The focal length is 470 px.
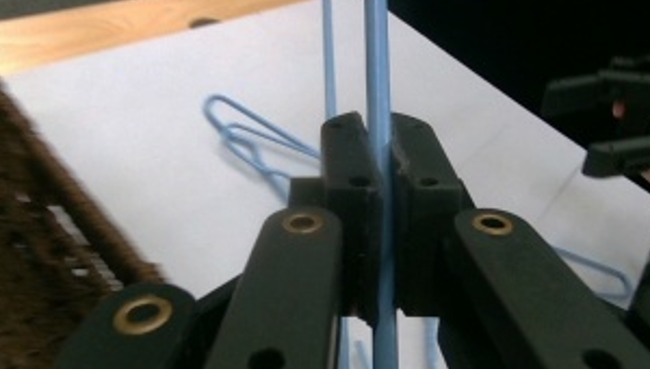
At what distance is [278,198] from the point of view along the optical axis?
382 mm

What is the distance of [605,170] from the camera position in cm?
28.4

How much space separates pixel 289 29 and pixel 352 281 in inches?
20.24

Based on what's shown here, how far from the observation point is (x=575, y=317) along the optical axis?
0.190 ft

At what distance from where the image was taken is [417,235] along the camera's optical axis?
87 millimetres

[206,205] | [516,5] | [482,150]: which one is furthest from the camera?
[516,5]

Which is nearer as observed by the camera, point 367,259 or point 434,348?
point 367,259

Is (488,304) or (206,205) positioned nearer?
(488,304)

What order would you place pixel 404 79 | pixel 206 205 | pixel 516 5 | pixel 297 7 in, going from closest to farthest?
pixel 206 205
pixel 404 79
pixel 297 7
pixel 516 5

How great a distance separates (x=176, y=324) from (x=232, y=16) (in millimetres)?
573

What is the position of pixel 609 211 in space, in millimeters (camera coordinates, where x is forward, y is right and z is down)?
(499, 311, 30)

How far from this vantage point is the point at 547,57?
1.07m

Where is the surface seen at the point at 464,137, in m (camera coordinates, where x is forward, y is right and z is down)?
(0.515, 0.155, -0.051)

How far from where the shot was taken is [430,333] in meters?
0.34

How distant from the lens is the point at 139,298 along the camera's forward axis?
66 millimetres

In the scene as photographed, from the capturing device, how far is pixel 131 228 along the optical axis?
325 mm

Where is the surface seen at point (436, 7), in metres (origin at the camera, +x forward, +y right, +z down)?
(1.234, 0.295, -0.463)

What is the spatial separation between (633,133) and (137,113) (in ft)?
1.27

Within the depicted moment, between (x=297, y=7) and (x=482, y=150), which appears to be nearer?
(x=482, y=150)

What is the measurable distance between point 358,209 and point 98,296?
192 mm

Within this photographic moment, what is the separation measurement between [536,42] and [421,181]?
1146mm

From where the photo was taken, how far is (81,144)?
1.188 feet

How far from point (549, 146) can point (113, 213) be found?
0.47m
